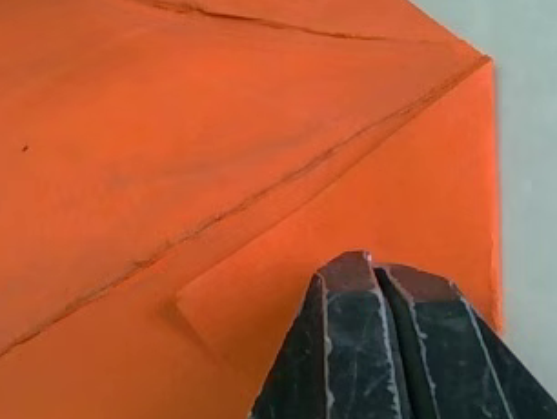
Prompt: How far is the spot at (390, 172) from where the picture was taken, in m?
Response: That's 0.116 m.

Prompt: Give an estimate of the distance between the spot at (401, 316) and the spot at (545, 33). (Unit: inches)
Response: approx 3.2 in

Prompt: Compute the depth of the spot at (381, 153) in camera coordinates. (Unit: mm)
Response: 117 mm.

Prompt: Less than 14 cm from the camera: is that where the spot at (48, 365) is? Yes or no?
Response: yes

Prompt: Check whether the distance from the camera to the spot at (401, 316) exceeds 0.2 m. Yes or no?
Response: no

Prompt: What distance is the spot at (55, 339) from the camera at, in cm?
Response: It's 10.5 cm away.

